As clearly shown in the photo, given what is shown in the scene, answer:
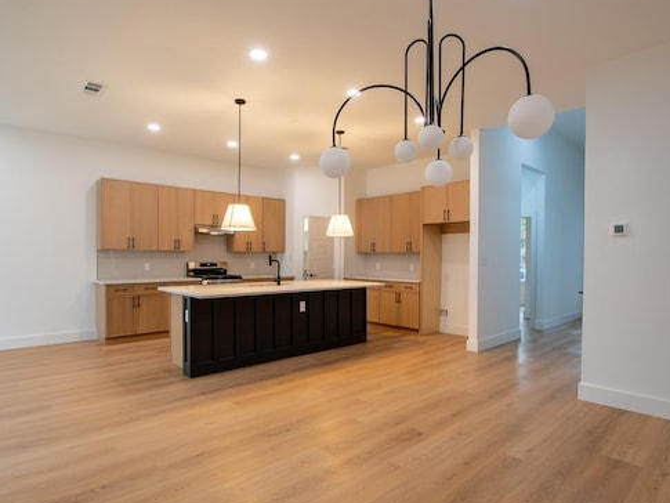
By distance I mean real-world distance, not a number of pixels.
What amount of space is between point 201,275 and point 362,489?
5079mm

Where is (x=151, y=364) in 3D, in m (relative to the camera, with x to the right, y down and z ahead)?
(-2.21, 1.35, 4.70)

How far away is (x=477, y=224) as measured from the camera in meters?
5.64

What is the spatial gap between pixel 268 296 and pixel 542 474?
337 centimetres

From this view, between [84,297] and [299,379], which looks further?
[84,297]

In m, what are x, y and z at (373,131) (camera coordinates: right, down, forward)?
(0.54, -1.70, 5.69)

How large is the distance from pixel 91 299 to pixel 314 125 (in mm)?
4280

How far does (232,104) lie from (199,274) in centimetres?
316

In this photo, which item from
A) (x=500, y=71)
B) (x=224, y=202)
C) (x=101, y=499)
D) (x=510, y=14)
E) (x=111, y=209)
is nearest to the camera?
(x=101, y=499)

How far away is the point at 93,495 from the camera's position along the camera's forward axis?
216 cm

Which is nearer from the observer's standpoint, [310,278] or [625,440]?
[625,440]

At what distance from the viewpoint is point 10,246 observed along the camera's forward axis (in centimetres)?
535

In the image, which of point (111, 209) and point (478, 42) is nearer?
point (478, 42)

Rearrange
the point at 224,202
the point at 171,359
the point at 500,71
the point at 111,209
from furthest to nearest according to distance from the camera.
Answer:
the point at 224,202, the point at 111,209, the point at 171,359, the point at 500,71

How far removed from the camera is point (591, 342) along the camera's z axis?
377 centimetres

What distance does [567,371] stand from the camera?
4.68 metres

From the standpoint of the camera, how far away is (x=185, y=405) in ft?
11.4

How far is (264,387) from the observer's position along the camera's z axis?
3.98 meters

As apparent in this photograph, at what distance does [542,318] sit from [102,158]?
7795 mm

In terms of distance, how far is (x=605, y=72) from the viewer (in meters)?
3.69

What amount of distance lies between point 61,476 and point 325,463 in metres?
1.60

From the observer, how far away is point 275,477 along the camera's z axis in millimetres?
2378

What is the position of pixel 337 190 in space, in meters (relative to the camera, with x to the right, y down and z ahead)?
(0.05, -1.25, 8.09)
